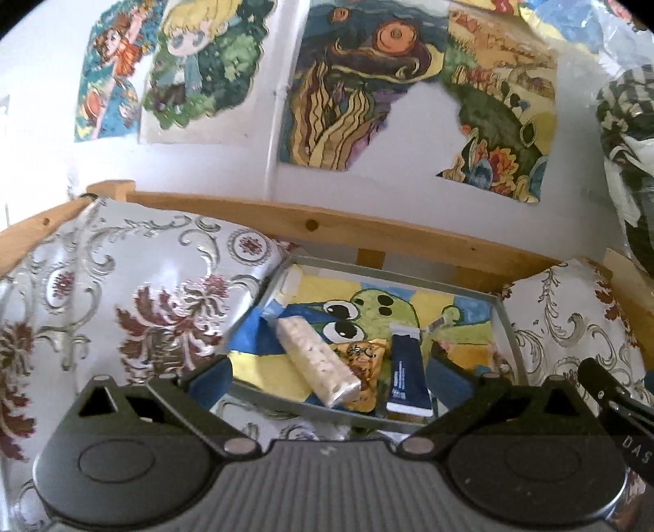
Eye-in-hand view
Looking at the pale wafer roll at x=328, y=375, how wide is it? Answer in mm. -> 43 mm
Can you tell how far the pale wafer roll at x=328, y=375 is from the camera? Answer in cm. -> 29.7 cm
